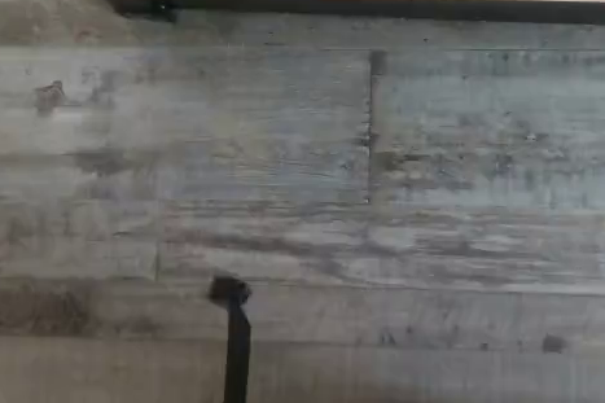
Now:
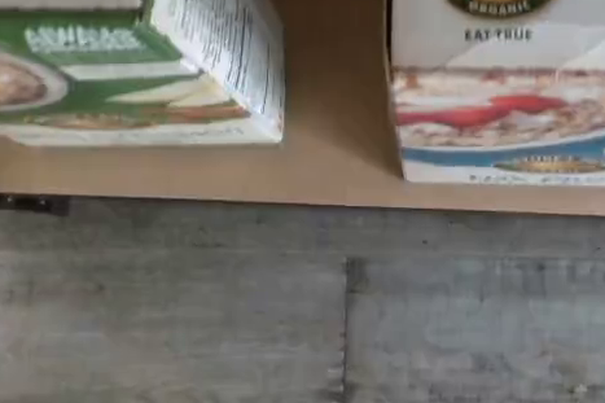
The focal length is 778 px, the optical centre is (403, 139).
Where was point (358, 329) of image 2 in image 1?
[379, 99]
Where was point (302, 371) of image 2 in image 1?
[341, 127]
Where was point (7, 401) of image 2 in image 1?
[138, 148]
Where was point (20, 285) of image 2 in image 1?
[145, 71]
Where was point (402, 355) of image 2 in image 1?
[409, 116]
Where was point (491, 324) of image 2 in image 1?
[471, 95]
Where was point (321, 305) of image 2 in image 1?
[354, 83]
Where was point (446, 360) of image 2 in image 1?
[439, 119]
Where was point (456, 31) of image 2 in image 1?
out of view
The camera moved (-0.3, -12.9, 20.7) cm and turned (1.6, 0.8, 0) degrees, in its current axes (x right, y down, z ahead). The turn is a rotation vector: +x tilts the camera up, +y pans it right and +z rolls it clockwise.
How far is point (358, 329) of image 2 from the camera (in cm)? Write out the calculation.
Match in image 1: (379, 99)
Lens distortion: small
Corrected for the turn = (379, 99) rotated by (-1.6, -0.8, 0) degrees = (368, 121)
Disparity in y = 121 - 329 = -208 px
Pixels from centre = 121 - 139 = -18 px
Depth = (focal length · move down - pixels from centre · move ahead) / disparity = (778 · (-12.9) - (-18) · 20.7) / (-208) = (-10036.2 - (-372.6)) / (-208) = -9663.6 / (-208) = 46.5 cm
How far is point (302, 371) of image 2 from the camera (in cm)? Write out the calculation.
Match in image 1: (341, 127)
Lens distortion: small
Corrected for the turn = (341, 127) rotated by (-1.6, -0.8, 0) degrees = (330, 149)
Disparity in y = 149 - 371 = -222 px
Pixels from centre = 149 - 139 = 10 px
Depth = (focal length · move down - pixels from centre · move ahead) / disparity = (778 · (-12.9) - 10 · 20.7) / (-222) = (-10036.2 - 207) / (-222) = -10243.2 / (-222) = 46.1 cm
